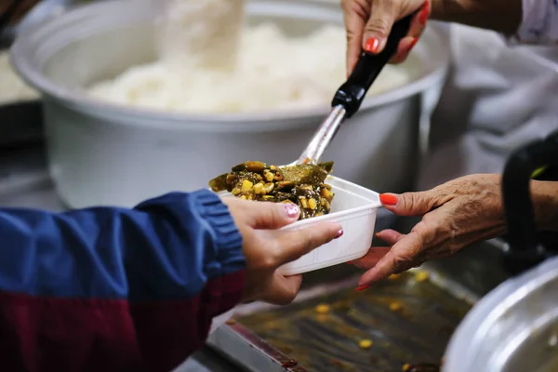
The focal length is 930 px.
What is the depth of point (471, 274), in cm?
91.3
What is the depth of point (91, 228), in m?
0.75
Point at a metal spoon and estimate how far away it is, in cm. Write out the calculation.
Position in the image: (352, 93)
Edge pixels: (289, 166), (414, 13)
Span in the image = sqrt((414 - 289)**2 + (166 - 13)**2) = 198 px
Actual span ~ 21.0 cm
Distance = focal length * actual span / span in the image = 930 * 21.0 / 198 = 98.6 cm
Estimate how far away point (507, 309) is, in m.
0.81
